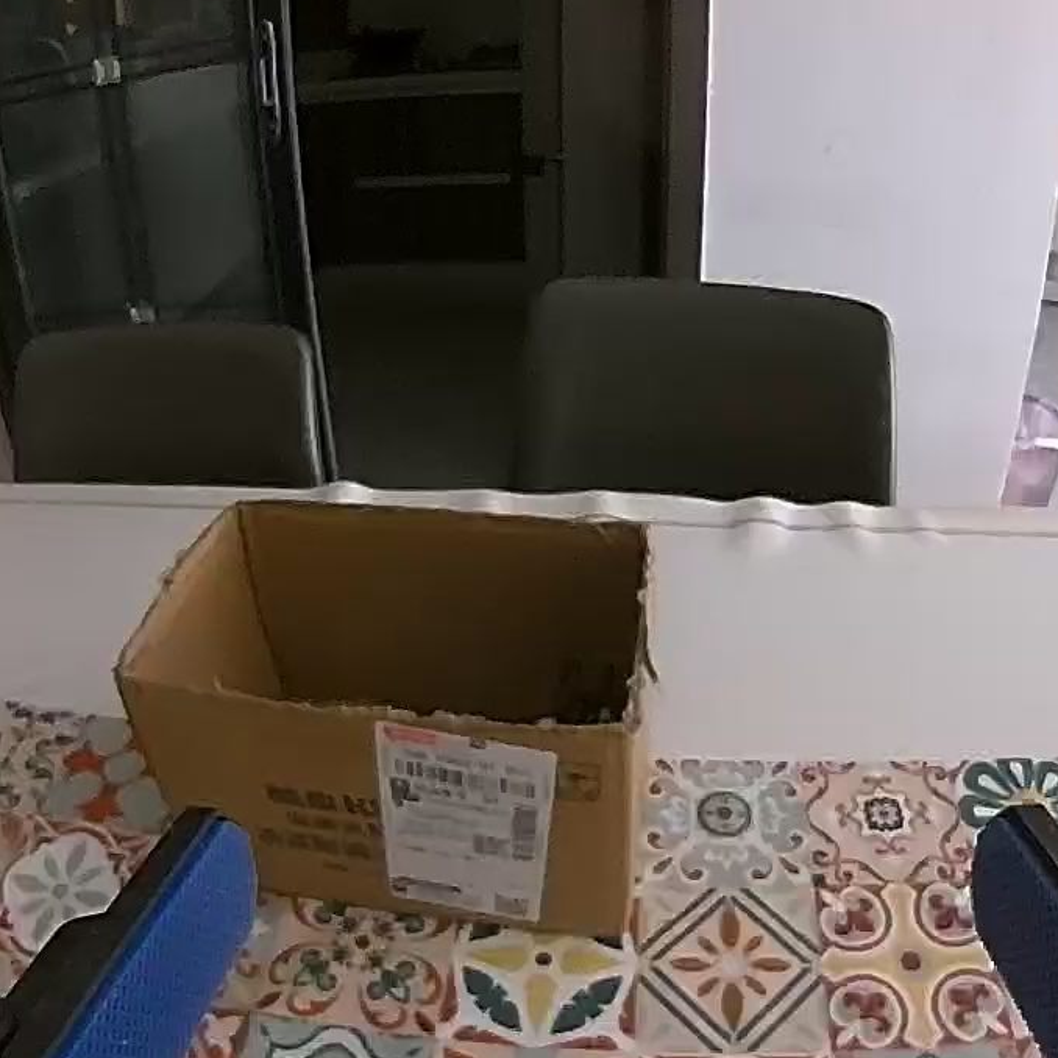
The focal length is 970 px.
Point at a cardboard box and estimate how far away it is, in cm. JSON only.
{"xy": [428, 768], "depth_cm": 38.9}
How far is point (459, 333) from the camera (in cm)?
302.4
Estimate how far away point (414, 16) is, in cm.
306.2
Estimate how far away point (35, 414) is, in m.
0.876
